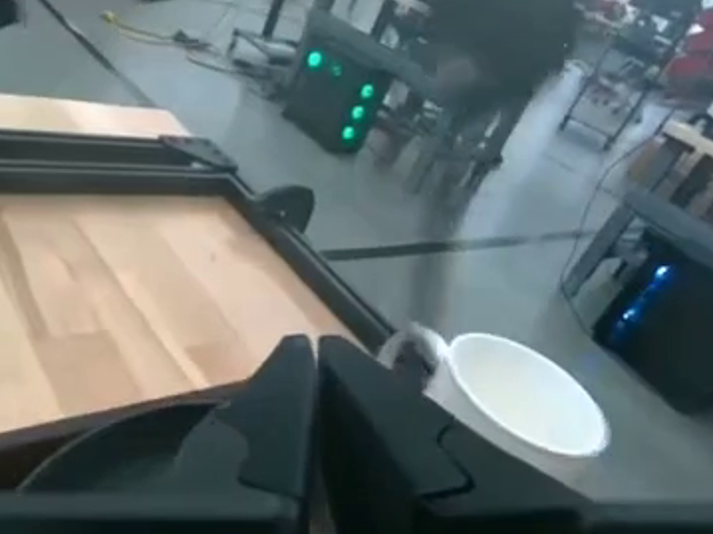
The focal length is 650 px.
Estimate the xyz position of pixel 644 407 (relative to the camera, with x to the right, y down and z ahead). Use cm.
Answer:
(104.4, 52.1, 257.3)

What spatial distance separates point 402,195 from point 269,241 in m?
2.855

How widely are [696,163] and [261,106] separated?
2.136 m

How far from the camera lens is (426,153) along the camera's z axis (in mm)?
3628

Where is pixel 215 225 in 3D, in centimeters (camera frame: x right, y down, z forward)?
(-12.5, -3.7, 55.9)

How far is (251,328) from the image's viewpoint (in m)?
0.456

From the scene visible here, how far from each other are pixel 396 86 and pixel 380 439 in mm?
3764

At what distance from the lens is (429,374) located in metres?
0.375

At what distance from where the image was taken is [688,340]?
8.604 ft

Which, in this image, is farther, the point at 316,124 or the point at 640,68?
the point at 640,68

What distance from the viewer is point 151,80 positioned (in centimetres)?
329.5

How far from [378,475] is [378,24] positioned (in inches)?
155.39

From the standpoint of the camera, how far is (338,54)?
3332 millimetres

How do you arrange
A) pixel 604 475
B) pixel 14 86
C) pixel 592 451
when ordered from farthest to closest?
pixel 14 86 > pixel 604 475 > pixel 592 451

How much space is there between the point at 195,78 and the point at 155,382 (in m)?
3.510

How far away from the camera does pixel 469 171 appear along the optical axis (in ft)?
13.739

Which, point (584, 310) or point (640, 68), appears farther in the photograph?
point (640, 68)

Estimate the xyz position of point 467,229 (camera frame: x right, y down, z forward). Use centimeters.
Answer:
(53.7, -19.0, 335.8)

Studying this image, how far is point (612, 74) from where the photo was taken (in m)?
4.217

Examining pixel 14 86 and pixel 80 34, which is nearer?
pixel 14 86

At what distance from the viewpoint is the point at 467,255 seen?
3085 mm

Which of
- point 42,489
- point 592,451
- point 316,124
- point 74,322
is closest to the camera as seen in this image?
point 42,489

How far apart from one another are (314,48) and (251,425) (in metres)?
3.562
